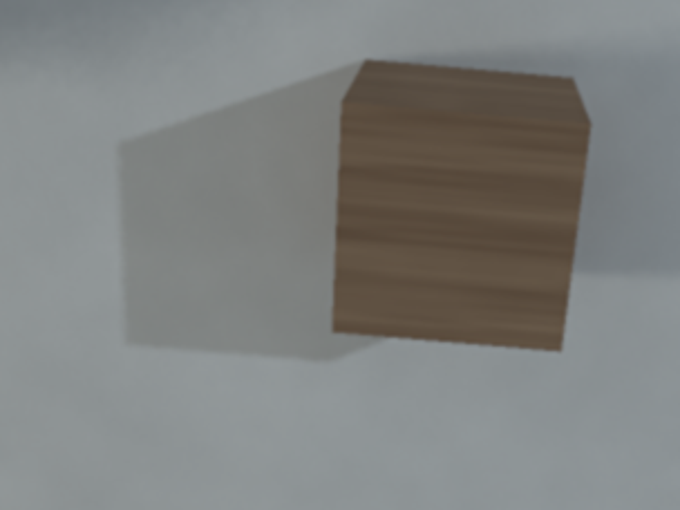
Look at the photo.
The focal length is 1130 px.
| depth of the cube @ [457, 204] | 22.2 centimetres |
| depth of the spot at pixel [423, 408] | 29.0 centimetres |
| depth of the spot at pixel [609, 365] | 28.0 centimetres |
| depth of the spot at pixel [401, 278] | 22.8 centimetres |
| depth of the spot at pixel [119, 88] | 27.2 centimetres |
| depth of the spot at pixel [551, 191] | 21.8 centimetres |
| farther item, the spot at pixel [535, 332] vs the spot at pixel [265, 287] | the spot at pixel [265, 287] |
